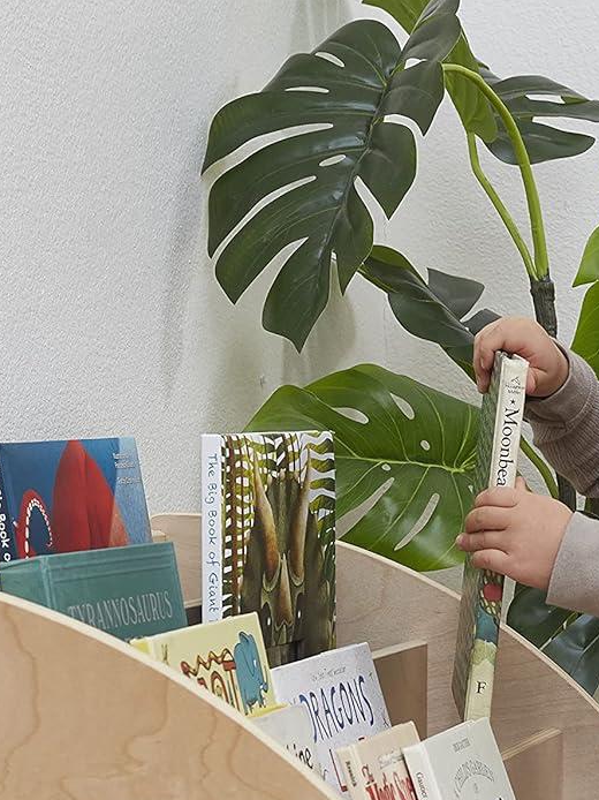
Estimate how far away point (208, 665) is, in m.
1.192
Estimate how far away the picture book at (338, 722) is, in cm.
132.6
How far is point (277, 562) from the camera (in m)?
1.385
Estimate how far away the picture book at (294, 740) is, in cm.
120.8
